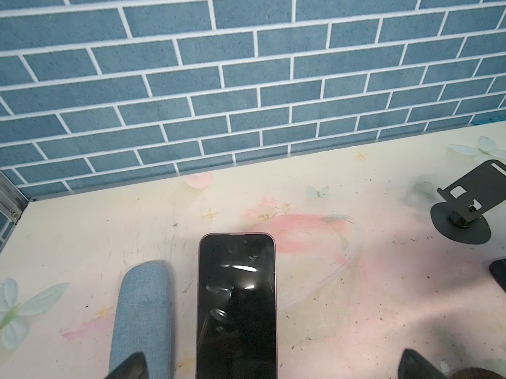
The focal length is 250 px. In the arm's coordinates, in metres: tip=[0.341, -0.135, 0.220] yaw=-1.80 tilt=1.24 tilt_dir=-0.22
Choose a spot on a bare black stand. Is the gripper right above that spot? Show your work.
Bare black stand: at (490, 183)
Where the gripper would land: below the image
Offset right in the image ~ 0.304 m
Offset up in the image ~ 0.240 m
Image right, in the arm's axes = (cos(yaw), sin(yaw)) = (cos(-1.80), sin(-1.80)) = (-0.227, -0.974)
Image up, in the arm's axes = (-sin(yaw), cos(yaw)) = (0.974, -0.227)
Move = offset right * image right + offset up * image up = 0.304 * (-0.227, -0.974) + 0.240 * (0.974, -0.227) = (0.165, -0.351) m
New position = tip + move = (0.341, -0.135) + (0.165, -0.351) = (0.506, -0.486) m
Length of the move = sqrt(0.165**2 + (-0.351)**2) = 0.388 m
Lined up (within 0.02 m)? 0.388 >= 0.02, so no
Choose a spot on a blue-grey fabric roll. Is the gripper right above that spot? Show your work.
Blue-grey fabric roll: at (143, 320)
Where the gripper would land: below the image
Offset right in the image ~ -0.147 m
Offset up in the image ~ 0.096 m
Image right, in the arm's axes = (cos(yaw), sin(yaw)) = (cos(-1.80), sin(-1.80)) = (-0.227, -0.974)
Image up, in the arm's axes = (-sin(yaw), cos(yaw)) = (0.974, -0.227)
Move = offset right * image right + offset up * image up = -0.147 * (-0.227, -0.974) + 0.096 * (0.974, -0.227) = (0.127, 0.121) m
New position = tip + move = (0.341, -0.135) + (0.127, 0.121) = (0.468, -0.014) m
Length of the move = sqrt(0.127**2 + 0.121**2) = 0.175 m
Lined up (within 0.02 m)? 0.175 >= 0.02, so no
